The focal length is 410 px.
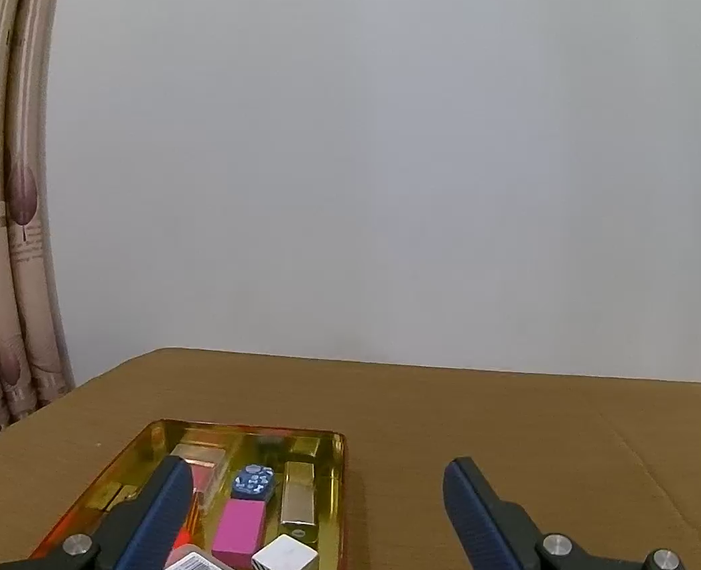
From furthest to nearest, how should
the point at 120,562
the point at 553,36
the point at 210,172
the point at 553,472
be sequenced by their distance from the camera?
1. the point at 210,172
2. the point at 553,36
3. the point at 553,472
4. the point at 120,562

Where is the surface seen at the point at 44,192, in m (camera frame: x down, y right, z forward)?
(-0.237, -0.667, 0.721)

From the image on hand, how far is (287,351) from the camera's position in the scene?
0.676 m

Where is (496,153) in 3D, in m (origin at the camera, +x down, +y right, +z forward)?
(-0.198, 0.213, 0.559)

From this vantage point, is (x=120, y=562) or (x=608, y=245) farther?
(x=608, y=245)

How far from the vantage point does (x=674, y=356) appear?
1.756 feet

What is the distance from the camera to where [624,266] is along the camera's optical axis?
0.541m

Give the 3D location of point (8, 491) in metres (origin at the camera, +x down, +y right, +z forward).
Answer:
(0.182, -0.328, 0.255)

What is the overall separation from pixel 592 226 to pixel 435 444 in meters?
0.406

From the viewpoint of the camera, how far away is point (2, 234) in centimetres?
63.2

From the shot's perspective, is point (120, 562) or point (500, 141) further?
point (500, 141)

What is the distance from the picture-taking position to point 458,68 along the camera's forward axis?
0.544m

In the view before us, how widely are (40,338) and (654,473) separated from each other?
1.080m

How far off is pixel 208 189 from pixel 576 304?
24.24 inches

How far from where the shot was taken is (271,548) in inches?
8.38

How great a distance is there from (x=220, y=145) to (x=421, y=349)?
46.5cm

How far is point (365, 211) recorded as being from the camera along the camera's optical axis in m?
0.613

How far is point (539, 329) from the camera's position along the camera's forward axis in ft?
1.929

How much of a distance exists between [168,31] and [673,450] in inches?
39.45

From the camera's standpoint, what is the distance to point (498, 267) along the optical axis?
58.8 cm

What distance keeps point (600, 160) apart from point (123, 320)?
0.894 m

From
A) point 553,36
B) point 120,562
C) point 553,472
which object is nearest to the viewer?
point 120,562

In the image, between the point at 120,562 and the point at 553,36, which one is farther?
the point at 553,36
